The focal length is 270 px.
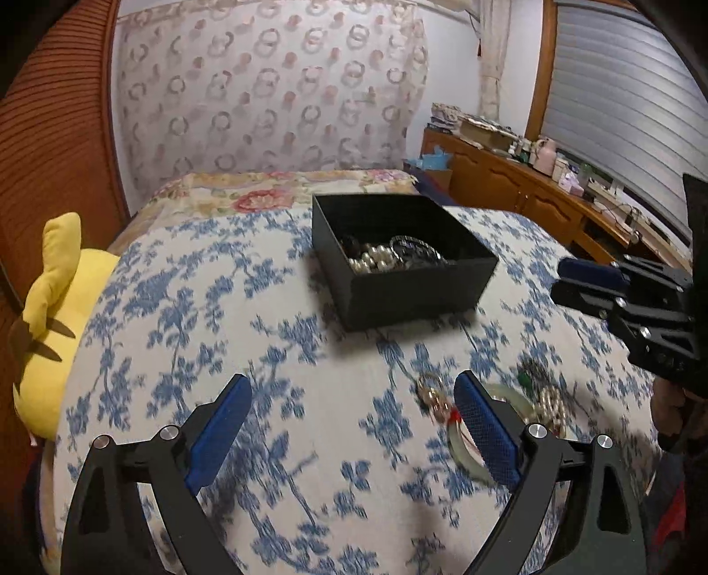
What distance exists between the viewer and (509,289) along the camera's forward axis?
0.870 ft

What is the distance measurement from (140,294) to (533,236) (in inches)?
22.10

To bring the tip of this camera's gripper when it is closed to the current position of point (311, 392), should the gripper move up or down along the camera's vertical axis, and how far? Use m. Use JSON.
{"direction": "down", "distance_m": 0.023}

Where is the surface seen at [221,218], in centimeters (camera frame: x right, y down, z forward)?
(-17.4, -10.8, 31.6)

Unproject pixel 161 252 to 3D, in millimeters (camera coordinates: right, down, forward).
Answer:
(-224, -57, 257)

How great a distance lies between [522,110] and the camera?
1.36m

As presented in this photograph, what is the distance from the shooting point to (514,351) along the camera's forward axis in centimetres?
20.3

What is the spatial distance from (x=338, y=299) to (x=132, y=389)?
0.17 meters

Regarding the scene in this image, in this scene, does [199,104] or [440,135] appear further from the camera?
[440,135]

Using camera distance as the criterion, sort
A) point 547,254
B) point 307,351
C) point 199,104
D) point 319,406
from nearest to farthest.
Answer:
1. point 319,406
2. point 307,351
3. point 547,254
4. point 199,104

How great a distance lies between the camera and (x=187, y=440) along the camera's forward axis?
6.5cm

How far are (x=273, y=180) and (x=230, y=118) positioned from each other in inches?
34.60

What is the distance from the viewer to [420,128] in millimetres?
1922

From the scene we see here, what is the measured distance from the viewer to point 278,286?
232 mm

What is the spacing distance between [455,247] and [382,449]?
193 millimetres

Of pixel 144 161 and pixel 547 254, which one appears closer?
pixel 547 254

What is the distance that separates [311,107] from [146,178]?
135.4cm

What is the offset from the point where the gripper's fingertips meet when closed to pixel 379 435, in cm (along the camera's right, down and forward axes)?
(1.6, 4.4, 1.7)

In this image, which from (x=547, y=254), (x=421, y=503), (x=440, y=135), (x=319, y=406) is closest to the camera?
(x=421, y=503)

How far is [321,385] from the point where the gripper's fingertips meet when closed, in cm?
4.7

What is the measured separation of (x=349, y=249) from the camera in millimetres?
266

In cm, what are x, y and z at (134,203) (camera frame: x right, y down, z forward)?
(-173.0, -77.3, 152.2)

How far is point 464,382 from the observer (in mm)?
103

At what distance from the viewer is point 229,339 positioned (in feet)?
0.61

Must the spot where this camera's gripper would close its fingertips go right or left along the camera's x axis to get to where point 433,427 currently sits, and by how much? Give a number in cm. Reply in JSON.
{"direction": "right", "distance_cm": 5.0}

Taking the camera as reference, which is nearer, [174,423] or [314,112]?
[174,423]

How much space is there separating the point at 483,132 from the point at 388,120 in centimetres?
76.0
